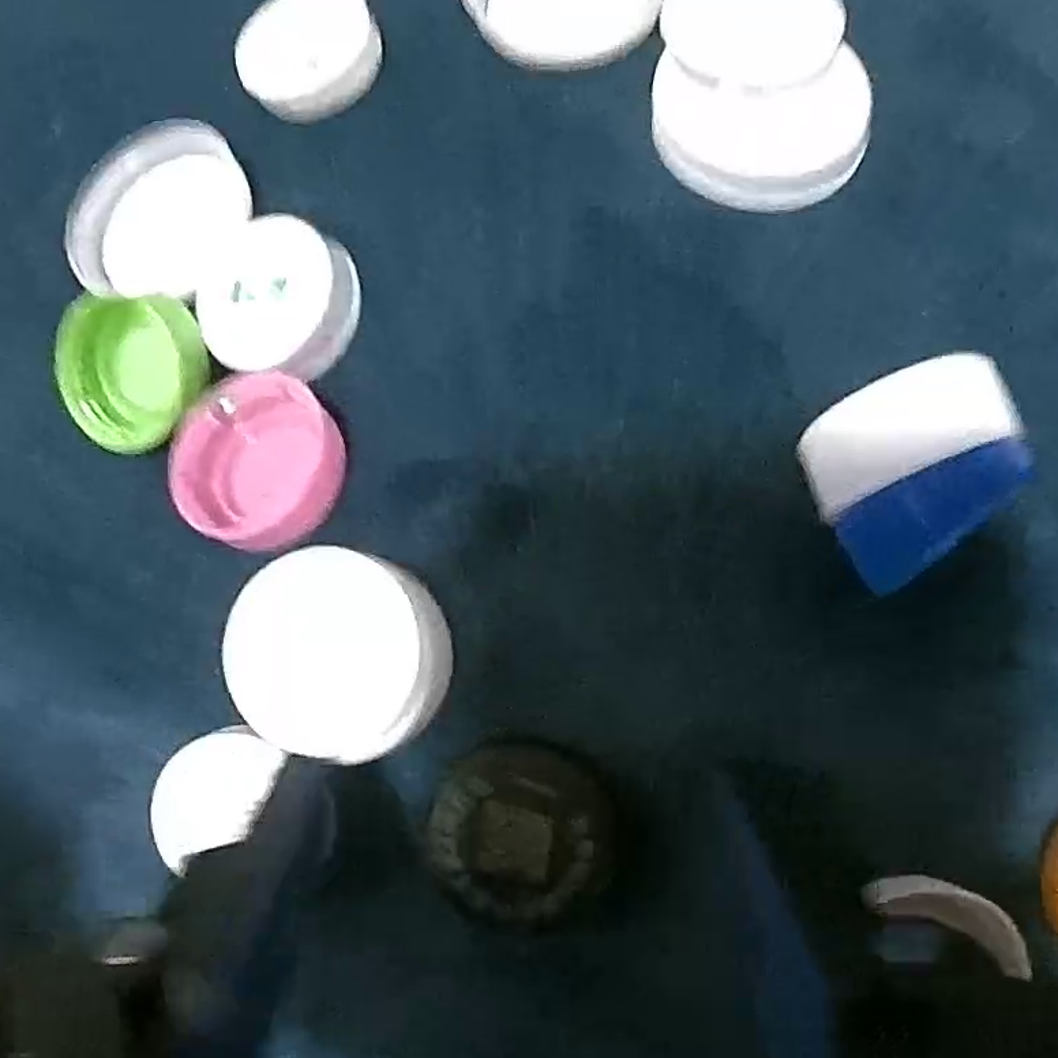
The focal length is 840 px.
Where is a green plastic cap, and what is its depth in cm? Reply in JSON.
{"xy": [126, 371], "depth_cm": 13.9}
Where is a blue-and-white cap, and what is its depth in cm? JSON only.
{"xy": [920, 466], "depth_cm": 9.4}
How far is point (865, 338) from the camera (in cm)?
11.9
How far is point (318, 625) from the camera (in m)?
0.12
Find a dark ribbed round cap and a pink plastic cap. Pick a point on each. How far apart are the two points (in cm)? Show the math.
Dark ribbed round cap: at (518, 851), depth ≈ 11.4 cm
Pink plastic cap: at (255, 460), depth ≈ 13.3 cm
Offset in the image plane ≈ 7.2 cm
Depth offset = 13.3 - 11.4 = 1.9 cm
Total distance = √(offset in the image plane² + depth offset²) = √(7.2² + 1.9²) = 7.4 cm
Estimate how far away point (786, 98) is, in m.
0.11
